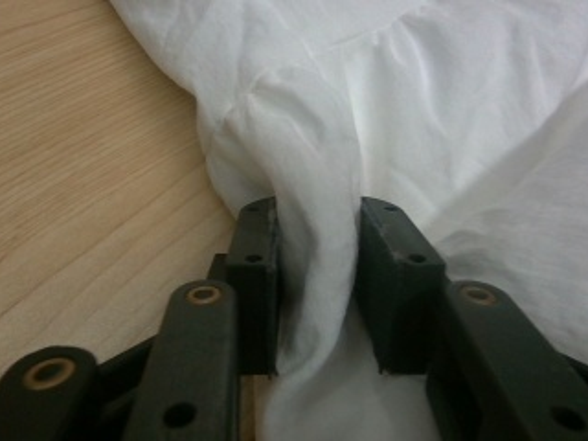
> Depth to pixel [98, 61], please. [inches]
About 5.7 in.
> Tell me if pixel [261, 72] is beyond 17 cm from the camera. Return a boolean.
False
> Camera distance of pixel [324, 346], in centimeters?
About 8.3 cm.
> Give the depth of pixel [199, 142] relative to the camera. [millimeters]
About 126 mm.
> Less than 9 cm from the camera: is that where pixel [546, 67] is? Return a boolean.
False
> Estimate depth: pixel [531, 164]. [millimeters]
About 136 mm.
